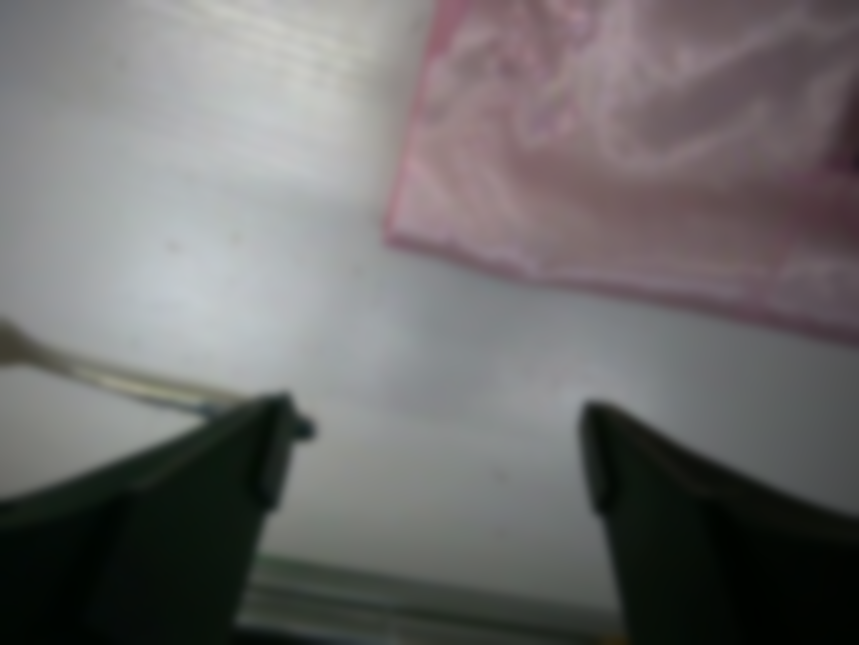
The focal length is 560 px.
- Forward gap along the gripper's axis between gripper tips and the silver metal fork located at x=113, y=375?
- 0.068 m
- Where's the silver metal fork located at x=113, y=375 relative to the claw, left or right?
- left
